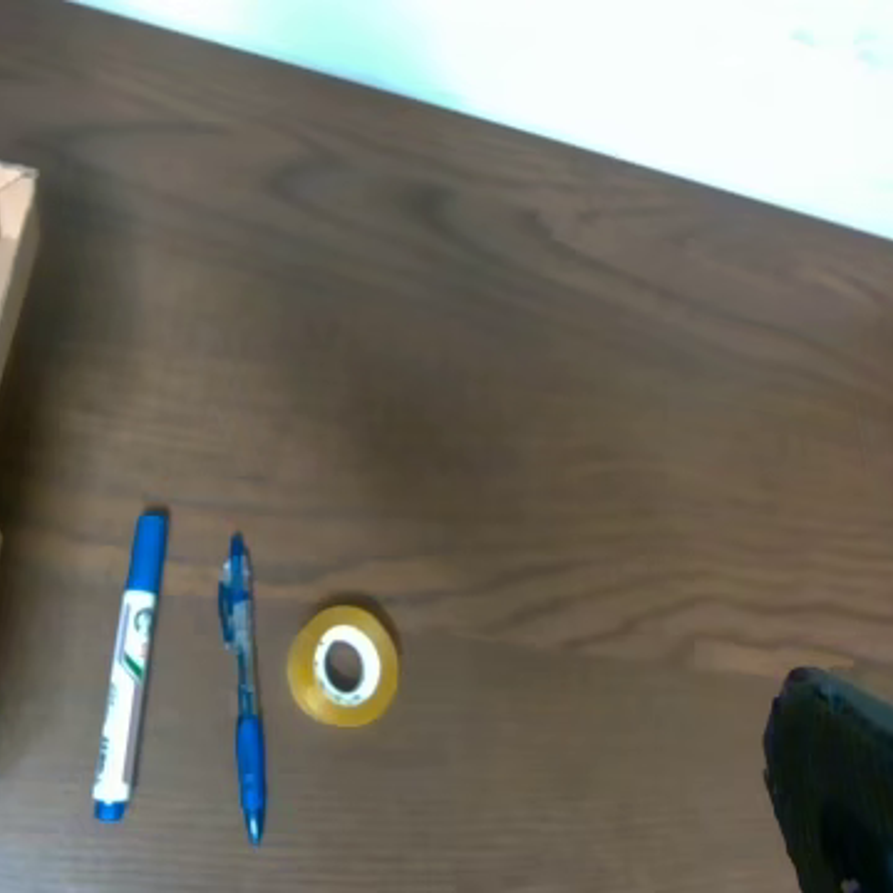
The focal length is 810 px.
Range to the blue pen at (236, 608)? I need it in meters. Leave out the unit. 0.406
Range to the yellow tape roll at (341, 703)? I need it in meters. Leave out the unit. 0.392
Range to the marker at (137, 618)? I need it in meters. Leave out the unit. 0.382
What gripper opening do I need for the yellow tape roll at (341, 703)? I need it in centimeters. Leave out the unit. 5.5
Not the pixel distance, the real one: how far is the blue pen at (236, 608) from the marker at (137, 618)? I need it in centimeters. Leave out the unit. 4.9
